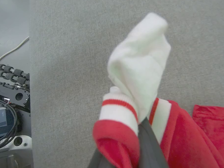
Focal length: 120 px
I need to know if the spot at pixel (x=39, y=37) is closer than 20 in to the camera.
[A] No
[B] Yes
B

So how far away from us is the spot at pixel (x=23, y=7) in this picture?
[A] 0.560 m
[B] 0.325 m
A

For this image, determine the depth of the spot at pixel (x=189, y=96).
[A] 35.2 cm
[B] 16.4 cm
B

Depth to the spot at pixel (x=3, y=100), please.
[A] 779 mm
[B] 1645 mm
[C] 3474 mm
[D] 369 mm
D

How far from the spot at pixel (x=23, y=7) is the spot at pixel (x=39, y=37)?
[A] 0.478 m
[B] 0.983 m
A

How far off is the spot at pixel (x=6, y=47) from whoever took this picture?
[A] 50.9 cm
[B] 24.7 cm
A

